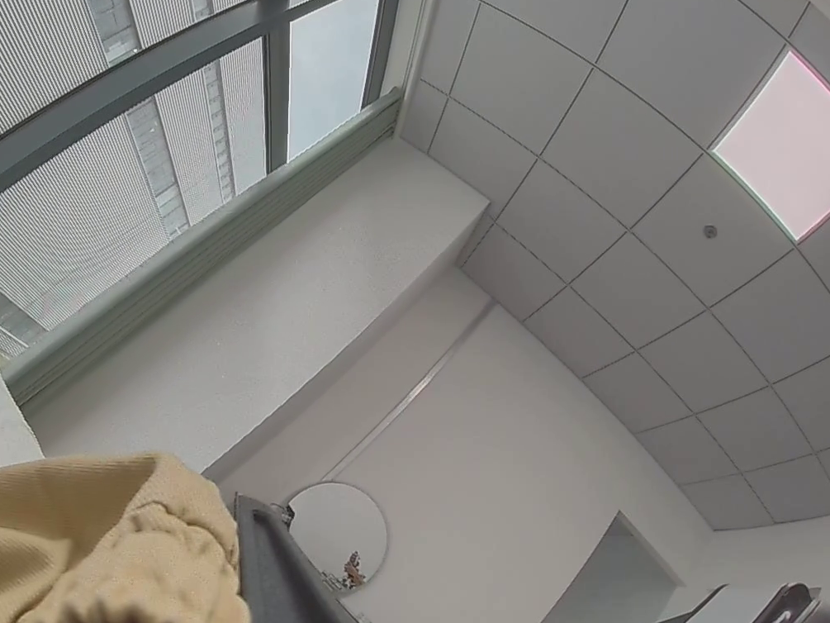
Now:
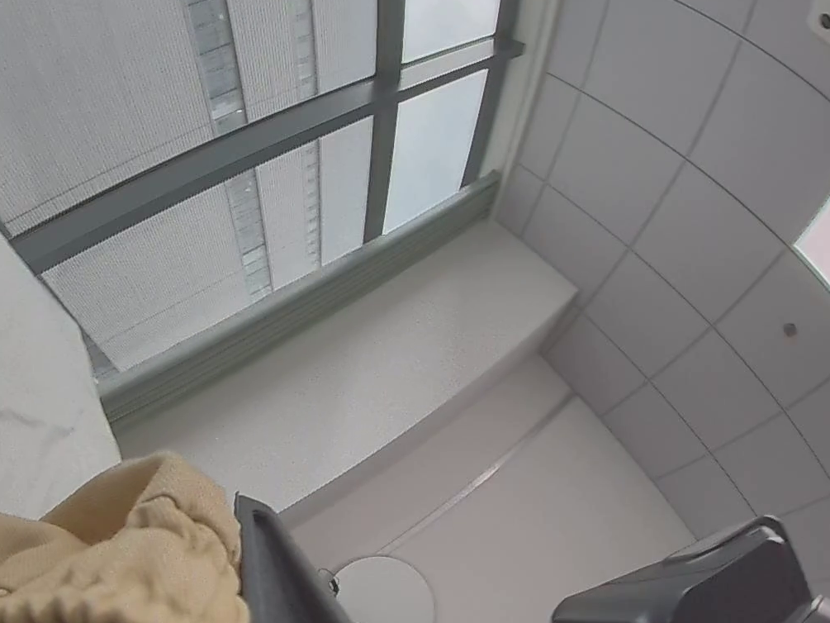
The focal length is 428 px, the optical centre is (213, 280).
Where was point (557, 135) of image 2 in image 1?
[458, 48]
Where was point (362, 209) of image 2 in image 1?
[263, 137]
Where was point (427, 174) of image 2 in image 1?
[330, 94]
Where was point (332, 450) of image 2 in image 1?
[260, 390]
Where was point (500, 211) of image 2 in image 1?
[405, 128]
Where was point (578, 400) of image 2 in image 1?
[499, 307]
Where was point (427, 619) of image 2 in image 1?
[380, 541]
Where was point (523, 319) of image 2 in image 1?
[437, 235]
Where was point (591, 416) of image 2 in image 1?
[513, 322]
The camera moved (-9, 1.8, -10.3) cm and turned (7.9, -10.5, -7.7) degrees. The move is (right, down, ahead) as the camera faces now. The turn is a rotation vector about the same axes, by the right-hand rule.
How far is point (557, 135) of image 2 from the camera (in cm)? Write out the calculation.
In image 1: (458, 48)
Lens distortion: too large to triangulate
Depth by eye ≈ 185.9 cm
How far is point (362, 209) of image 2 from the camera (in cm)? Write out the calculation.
In image 1: (263, 137)
Lens distortion: small
Corrected for the turn = (263, 137) rotated by (-7.9, 10.5, 7.7) degrees = (357, 209)
Disparity in x = 357 − 362 = -5 px, too small to triangulate
Depth by eye ≈ 220.1 cm
